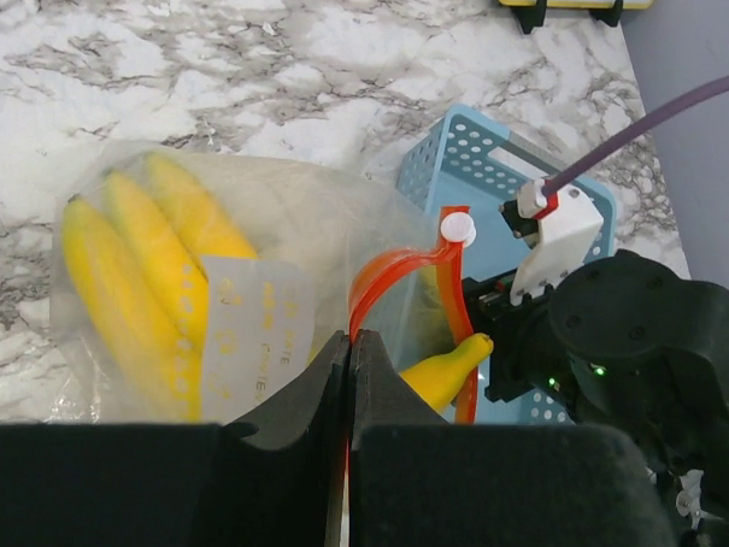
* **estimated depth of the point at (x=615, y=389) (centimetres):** 21.0
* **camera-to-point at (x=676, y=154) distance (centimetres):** 65.1
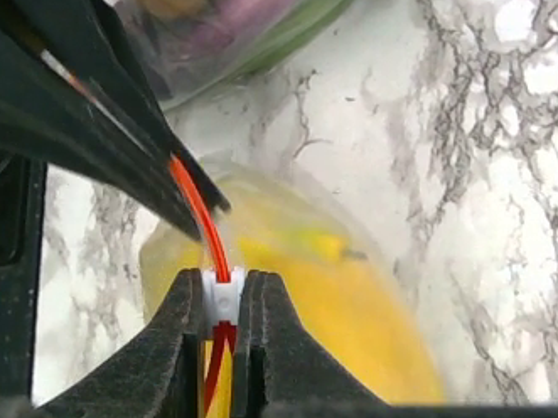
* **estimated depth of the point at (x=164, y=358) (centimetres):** 9.3
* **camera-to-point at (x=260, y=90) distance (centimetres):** 46.3
